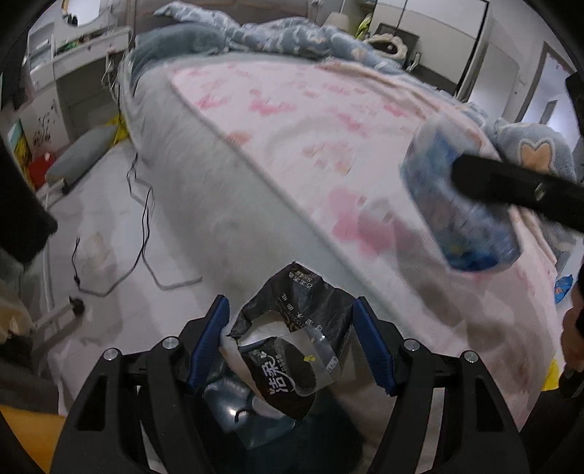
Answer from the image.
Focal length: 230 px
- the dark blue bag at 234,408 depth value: 363 mm.
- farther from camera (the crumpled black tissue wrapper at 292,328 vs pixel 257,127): Pixel 257,127.
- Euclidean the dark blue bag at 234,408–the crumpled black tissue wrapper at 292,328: 423 mm.
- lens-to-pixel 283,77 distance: 363 mm.
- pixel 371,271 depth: 139 mm.
